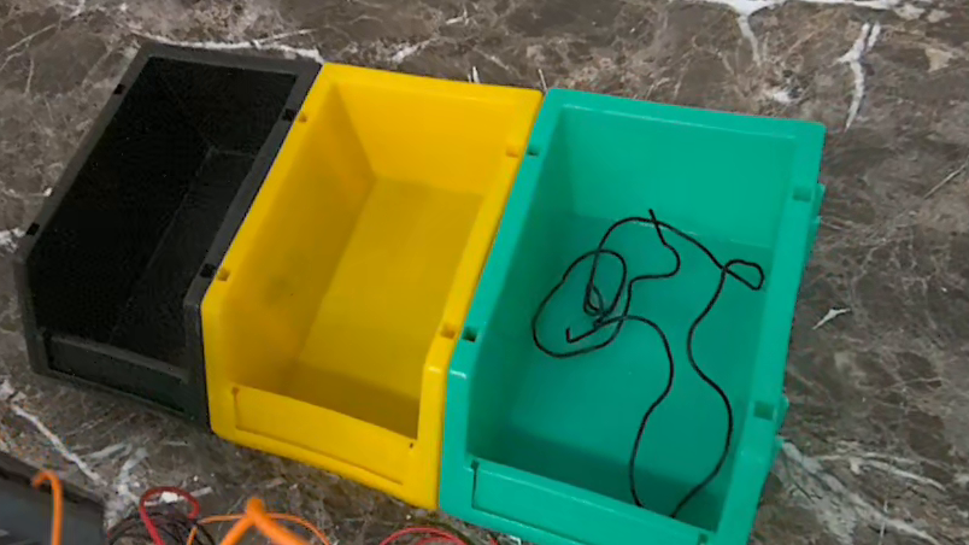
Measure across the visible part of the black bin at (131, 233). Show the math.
True size ≈ 18.0 cm
Opposite edges: (97, 386), (201, 50)
Size in pixels = √((201 - 97)² + (386 - 50)²) = 352 px
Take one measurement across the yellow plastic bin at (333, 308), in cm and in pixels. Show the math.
True size ≈ 18.2 cm
Opposite edges: (304, 461), (405, 75)
Size in pixels = √((405 - 304)² + (461 - 75)²) = 399 px
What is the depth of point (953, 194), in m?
0.39
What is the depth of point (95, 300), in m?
0.46
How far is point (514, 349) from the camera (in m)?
0.37
